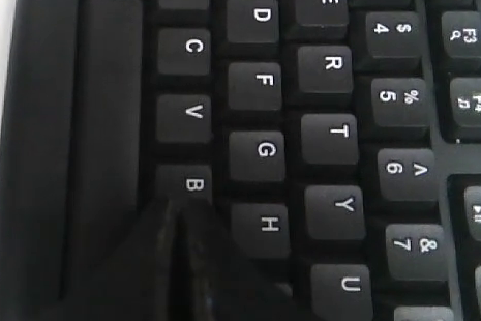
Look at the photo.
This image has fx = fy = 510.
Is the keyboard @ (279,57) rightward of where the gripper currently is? yes
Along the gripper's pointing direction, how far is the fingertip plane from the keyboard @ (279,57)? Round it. About 0.04 metres.
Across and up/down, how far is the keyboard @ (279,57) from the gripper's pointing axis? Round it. 0.03 metres to the right; 0.04 metres up.
